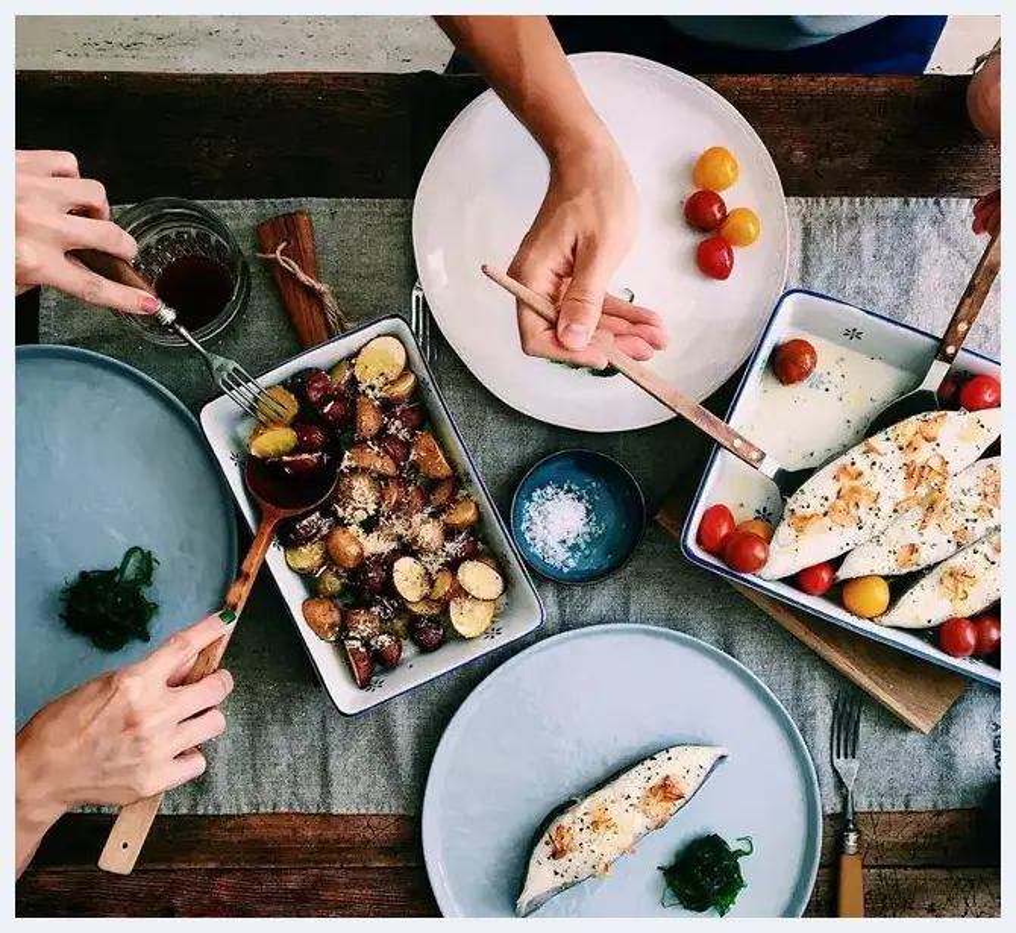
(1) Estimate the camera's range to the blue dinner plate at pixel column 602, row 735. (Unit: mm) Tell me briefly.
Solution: About 1045 millimeters.
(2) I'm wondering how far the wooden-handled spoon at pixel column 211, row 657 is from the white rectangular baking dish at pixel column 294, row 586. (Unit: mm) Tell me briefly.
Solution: Just about 75 millimeters.
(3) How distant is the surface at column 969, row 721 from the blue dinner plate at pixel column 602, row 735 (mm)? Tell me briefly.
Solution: roughly 258 millimeters
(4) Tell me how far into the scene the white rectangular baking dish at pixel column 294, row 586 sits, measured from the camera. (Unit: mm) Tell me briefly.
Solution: Looks like 1014 millimeters.
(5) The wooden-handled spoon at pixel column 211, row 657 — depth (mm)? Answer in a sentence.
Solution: Its depth is about 978 millimeters.
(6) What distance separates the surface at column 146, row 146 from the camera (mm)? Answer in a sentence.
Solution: I'd say 1054 millimeters.
